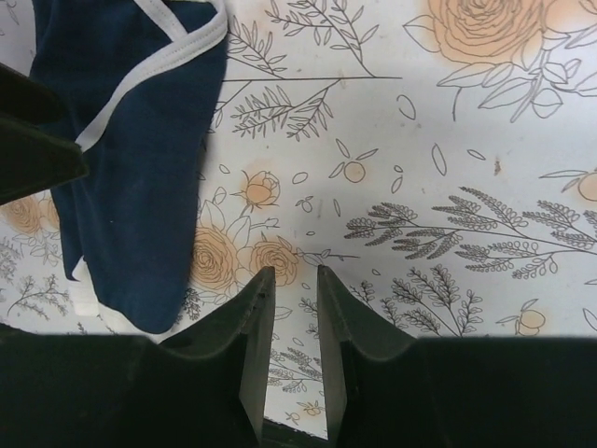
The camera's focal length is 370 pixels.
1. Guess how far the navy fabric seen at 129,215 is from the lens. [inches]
I'd say 6.9 inches.
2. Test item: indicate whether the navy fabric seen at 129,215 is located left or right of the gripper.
It's left for the navy fabric seen at 129,215.
